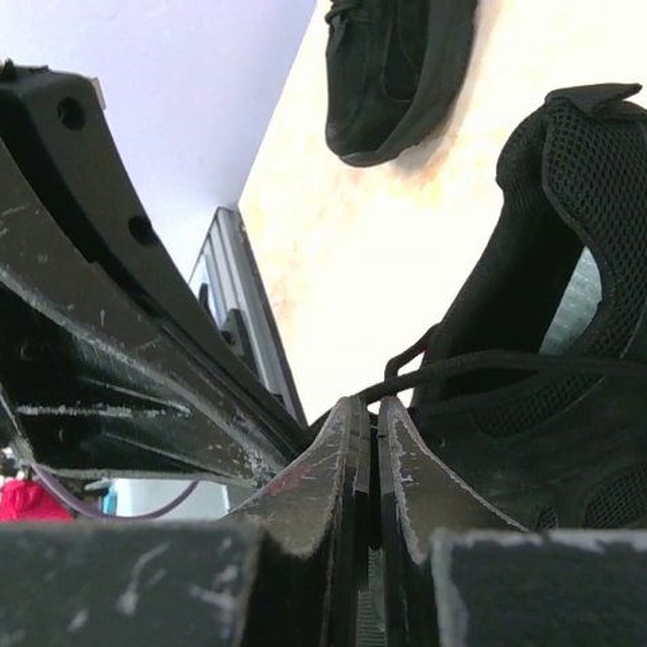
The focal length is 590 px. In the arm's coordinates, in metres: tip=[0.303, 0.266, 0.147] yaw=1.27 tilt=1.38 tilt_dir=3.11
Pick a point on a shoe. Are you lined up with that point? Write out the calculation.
Shoe: at (399, 47)
Spot straight below the gripper: (466, 423)
Error right in the picture ~ -0.094 m
Error up in the picture ~ 0.255 m
Picture right, in the arm's axes = (cos(yaw), sin(yaw)) = (cos(1.27), sin(1.27)) = (0.296, 0.955)
Picture up, in the arm's axes = (-sin(yaw), cos(yaw)) = (-0.955, 0.296)
Move = error right * picture right + error up * picture up = -0.094 * (0.296, 0.955) + 0.255 * (-0.955, 0.296) = (-0.271, -0.014) m
Goal = tip + move = (0.303, 0.266) + (-0.271, -0.014) = (0.032, 0.252) m
Length of the move = sqrt((-0.271)**2 + (-0.014)**2) = 0.271 m
Lined up (within 0.02 m)? 0.271 >= 0.02, so no
